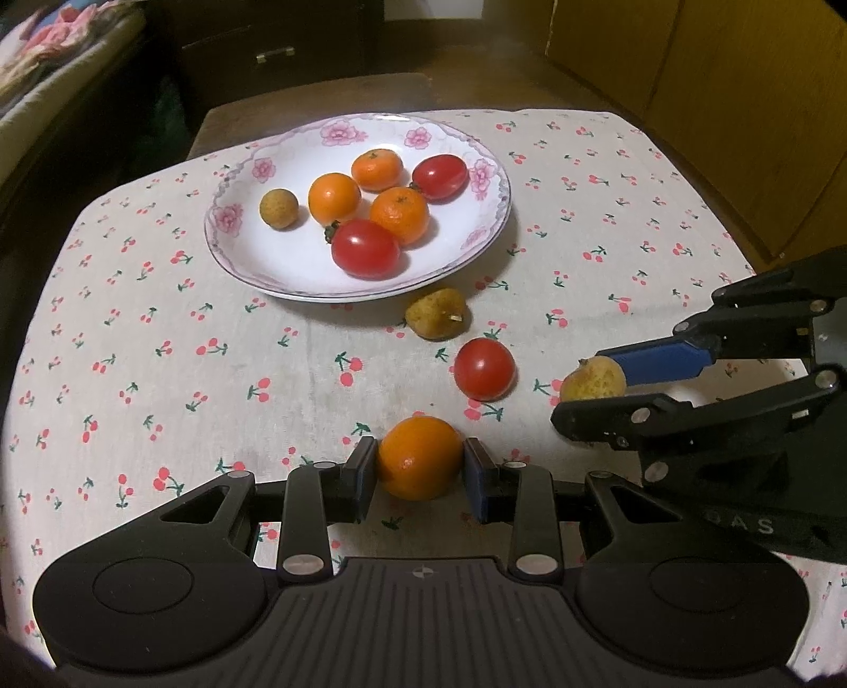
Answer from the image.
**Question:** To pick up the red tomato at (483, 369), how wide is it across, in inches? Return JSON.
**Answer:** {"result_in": 1.1}

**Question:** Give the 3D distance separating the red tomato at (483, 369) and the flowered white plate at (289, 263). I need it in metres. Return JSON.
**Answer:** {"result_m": 0.128}

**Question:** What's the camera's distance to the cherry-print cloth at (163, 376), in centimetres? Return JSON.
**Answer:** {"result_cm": 18.9}

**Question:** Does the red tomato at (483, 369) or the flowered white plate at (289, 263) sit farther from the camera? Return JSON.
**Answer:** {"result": "flowered white plate"}

